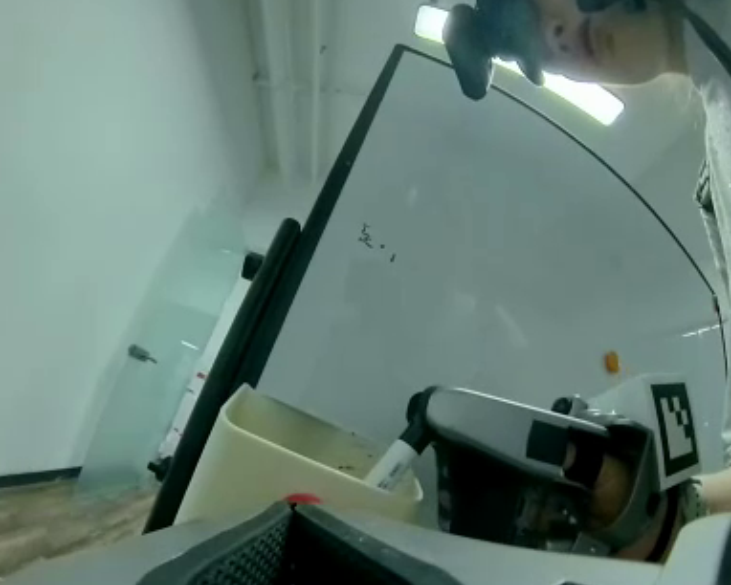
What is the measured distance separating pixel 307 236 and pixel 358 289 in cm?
7.5

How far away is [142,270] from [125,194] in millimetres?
529

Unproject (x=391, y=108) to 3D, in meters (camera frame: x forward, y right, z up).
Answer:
(0.443, 0.050, 0.286)

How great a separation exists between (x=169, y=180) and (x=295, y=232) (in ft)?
6.46

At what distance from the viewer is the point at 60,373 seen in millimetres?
1015

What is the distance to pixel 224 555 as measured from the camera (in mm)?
47

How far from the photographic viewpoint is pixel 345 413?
0.23m

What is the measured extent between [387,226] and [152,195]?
1.90 metres

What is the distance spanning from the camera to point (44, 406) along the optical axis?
0.91 m

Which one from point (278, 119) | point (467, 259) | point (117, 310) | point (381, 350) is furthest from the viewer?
point (278, 119)

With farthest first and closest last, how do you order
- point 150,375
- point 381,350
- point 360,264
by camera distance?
1. point 150,375
2. point 360,264
3. point 381,350

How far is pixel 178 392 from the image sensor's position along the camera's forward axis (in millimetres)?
2130

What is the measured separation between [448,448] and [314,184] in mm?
3402

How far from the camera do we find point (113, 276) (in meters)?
1.35

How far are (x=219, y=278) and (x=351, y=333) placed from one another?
2586 millimetres

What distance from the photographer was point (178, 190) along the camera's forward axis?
1778 millimetres

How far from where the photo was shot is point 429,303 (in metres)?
0.30

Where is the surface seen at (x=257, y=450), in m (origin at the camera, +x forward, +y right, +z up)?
(0.112, -0.048, -0.072)

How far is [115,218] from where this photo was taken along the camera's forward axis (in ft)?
4.23

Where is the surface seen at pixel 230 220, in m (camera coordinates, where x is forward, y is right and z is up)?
(2.451, -1.172, 0.694)

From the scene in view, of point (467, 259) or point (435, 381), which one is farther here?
point (467, 259)

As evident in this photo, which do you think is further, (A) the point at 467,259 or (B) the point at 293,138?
(B) the point at 293,138

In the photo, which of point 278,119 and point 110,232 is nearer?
point 110,232
